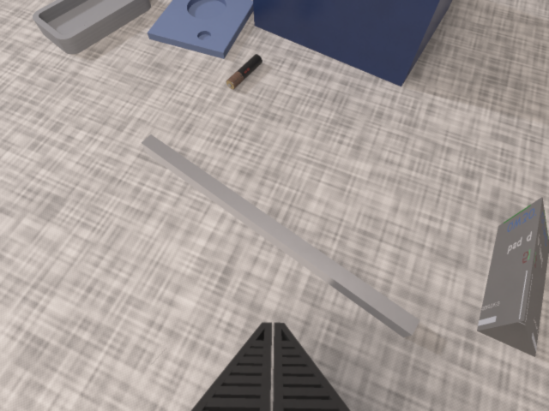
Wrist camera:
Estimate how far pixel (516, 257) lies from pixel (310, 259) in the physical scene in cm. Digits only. 13.4
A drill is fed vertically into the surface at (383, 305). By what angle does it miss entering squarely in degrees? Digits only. 0
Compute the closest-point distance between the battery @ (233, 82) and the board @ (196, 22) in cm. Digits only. 2.6
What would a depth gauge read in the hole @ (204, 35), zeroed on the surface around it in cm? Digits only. 0.4
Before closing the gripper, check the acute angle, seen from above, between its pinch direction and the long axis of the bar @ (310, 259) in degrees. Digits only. 36
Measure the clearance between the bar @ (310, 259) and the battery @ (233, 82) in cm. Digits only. 8.9
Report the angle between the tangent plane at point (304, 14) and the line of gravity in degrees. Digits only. 0
